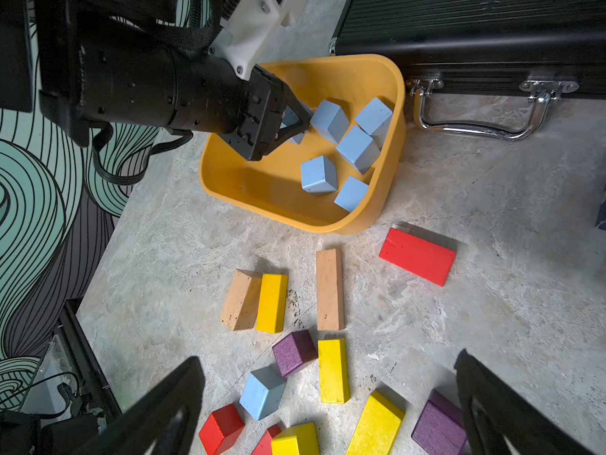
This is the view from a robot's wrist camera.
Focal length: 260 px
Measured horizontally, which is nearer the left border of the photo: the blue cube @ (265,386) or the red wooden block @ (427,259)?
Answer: the blue cube
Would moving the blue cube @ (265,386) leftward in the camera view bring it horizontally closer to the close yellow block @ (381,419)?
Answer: no
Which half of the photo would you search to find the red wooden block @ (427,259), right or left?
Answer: right
